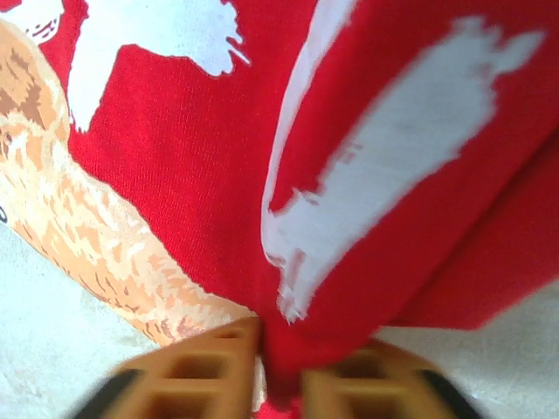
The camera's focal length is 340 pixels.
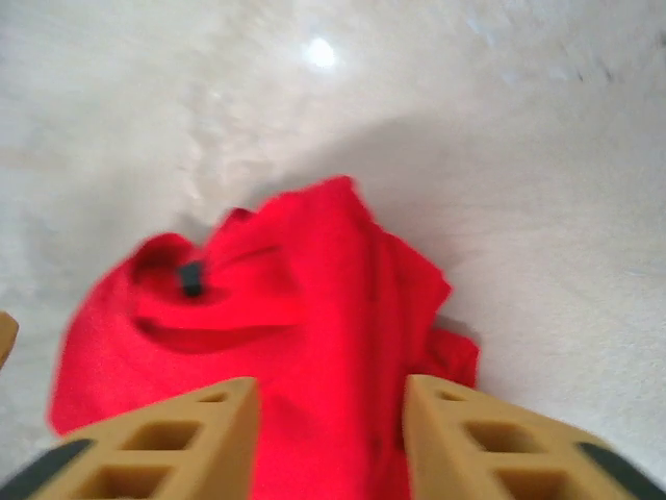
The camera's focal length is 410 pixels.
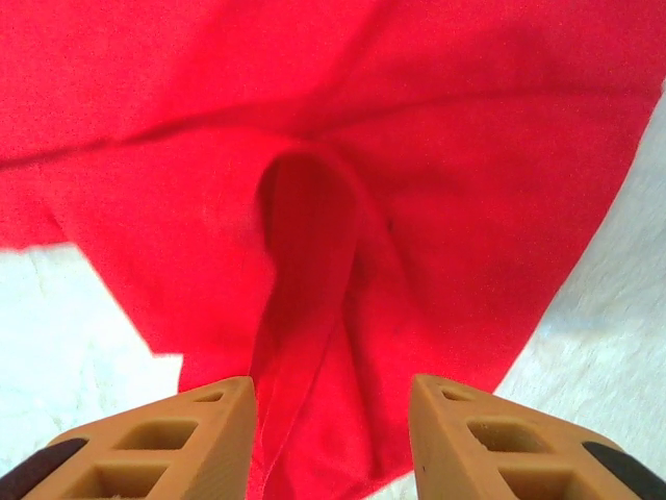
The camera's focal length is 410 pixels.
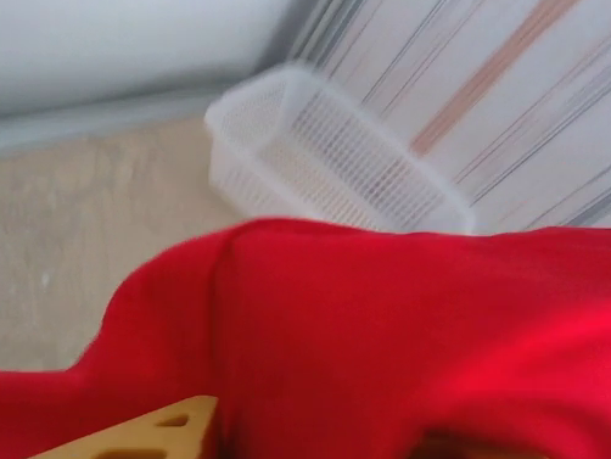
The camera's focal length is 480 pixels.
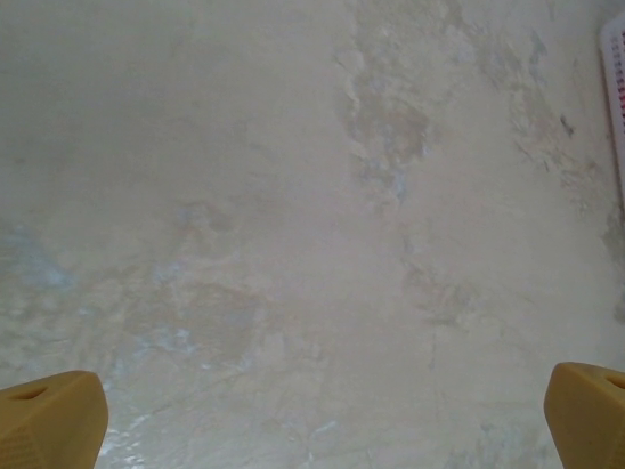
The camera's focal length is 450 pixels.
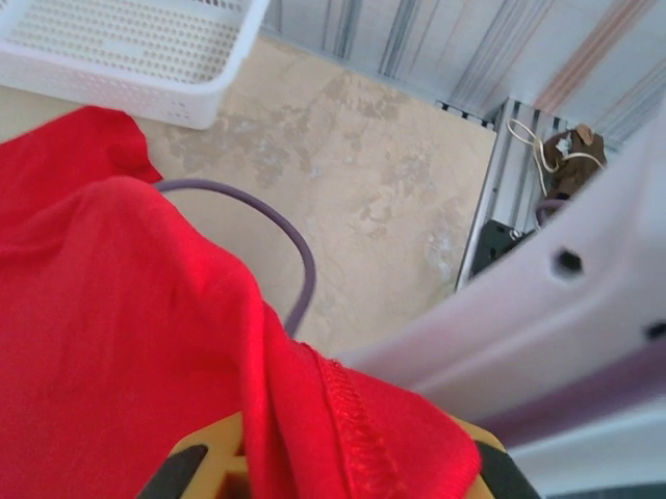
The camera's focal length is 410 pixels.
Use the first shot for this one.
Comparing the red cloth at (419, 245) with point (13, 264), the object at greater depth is point (13, 264).
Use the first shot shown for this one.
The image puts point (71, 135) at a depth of 10 cm.
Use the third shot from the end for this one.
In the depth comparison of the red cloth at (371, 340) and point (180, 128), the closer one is the red cloth at (371, 340).
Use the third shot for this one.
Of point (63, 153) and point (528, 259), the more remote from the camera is point (63, 153).
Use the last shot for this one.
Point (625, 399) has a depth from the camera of 7 cm.
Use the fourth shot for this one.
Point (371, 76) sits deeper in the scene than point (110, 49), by 16 cm.
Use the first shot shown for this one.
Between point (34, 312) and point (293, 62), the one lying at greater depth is point (34, 312).
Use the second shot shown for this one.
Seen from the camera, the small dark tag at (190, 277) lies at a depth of 20 cm.
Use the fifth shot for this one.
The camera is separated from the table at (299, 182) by 27 cm.
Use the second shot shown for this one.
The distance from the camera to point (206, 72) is 27 cm.
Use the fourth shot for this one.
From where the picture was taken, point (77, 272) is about 45 cm away.
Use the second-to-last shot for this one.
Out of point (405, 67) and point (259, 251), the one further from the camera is point (405, 67).
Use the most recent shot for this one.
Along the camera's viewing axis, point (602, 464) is 8 cm out.
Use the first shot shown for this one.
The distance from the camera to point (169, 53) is 8 cm.
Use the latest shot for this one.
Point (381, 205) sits 47 cm from the camera.
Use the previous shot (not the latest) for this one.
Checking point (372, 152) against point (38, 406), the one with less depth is point (38, 406).
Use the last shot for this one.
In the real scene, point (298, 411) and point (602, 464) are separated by 6 cm, point to point.
